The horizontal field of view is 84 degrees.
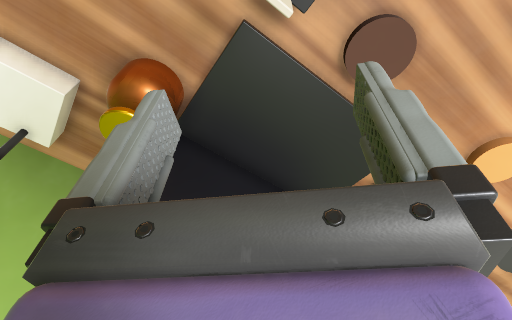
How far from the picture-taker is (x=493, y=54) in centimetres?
41.4

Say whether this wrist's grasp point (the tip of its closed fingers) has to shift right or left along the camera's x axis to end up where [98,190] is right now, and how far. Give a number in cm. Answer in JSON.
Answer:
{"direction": "left", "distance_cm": 5.5}

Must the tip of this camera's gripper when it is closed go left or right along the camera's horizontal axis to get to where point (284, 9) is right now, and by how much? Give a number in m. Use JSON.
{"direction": "right", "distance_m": 0.023}

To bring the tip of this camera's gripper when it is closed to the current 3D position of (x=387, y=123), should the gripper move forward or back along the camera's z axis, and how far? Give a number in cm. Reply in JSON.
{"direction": "back", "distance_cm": 5.2}

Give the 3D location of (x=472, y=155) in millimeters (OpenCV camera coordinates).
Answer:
(402, -8, 532)

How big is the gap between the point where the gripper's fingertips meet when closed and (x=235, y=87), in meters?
0.314

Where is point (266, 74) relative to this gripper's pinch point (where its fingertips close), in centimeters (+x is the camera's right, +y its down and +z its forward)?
(1.4, -9.9, 28.5)

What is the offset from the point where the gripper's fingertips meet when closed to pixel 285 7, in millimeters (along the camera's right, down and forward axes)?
(24, -106, 106)

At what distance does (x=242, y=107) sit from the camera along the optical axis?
18.70 inches

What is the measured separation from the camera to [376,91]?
11.4 centimetres

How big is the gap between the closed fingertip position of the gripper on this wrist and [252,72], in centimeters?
30.1

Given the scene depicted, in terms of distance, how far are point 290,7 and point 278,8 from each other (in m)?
0.012

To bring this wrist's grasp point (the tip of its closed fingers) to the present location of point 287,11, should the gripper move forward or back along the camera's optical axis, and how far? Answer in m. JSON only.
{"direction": "forward", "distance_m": 0.108}

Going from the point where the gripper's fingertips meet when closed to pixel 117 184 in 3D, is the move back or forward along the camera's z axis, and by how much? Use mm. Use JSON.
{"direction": "back", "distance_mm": 53}

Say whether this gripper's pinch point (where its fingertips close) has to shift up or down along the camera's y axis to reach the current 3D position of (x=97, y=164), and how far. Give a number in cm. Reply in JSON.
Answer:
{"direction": "down", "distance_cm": 3.3}

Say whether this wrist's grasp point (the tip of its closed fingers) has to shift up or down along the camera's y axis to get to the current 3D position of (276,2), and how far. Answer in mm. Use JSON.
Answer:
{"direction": "up", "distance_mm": 109}

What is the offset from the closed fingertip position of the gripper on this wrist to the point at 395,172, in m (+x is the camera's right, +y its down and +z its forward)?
(0.045, 0.035, -0.054)

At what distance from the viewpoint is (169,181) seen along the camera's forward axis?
0.435 m
